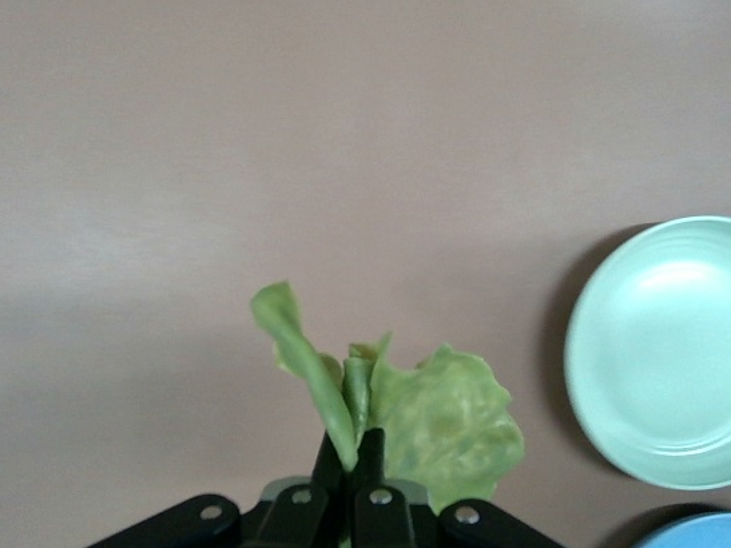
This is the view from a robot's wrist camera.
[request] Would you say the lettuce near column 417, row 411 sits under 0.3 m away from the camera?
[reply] Yep
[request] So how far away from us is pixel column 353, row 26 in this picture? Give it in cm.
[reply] 35.6
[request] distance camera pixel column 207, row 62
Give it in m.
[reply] 0.356
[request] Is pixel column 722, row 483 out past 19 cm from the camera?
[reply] Yep
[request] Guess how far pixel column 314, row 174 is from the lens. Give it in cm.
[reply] 36.1
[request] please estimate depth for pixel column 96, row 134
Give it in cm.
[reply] 35.7
